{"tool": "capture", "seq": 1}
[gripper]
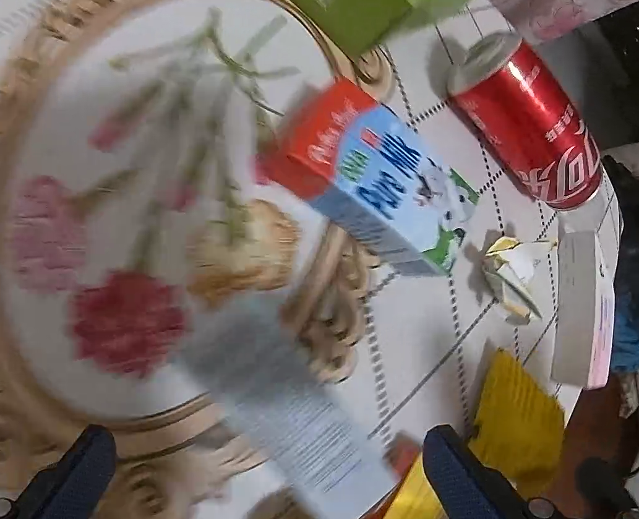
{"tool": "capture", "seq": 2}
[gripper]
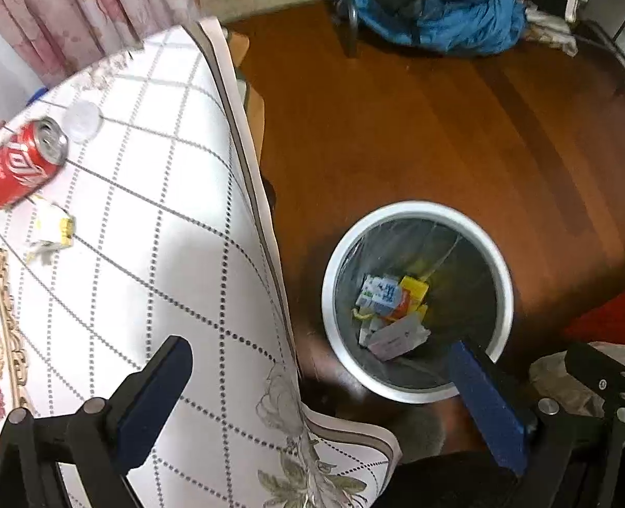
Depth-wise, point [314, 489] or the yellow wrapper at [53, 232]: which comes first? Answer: Point [314, 489] sits closer.
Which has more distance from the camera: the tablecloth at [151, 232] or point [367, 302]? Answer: It's point [367, 302].
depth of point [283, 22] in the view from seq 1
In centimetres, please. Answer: It's roughly 20.5 cm from the lens.
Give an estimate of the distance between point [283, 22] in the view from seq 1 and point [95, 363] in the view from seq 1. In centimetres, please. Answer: That's roughly 22.0 cm.
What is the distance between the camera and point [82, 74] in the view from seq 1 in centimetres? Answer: It's 14.6 cm away.
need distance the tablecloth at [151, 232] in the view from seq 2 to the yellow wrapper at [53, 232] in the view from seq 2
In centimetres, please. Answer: It's about 11.8 cm.
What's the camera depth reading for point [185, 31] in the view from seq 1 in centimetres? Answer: Depth: 17.4 cm.
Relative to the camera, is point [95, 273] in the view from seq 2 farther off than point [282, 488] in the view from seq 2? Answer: Yep.
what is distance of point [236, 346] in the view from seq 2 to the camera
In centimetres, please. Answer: 19.5 cm from the camera.
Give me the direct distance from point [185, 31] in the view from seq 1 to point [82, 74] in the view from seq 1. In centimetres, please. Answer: Estimated: 6.1 cm.
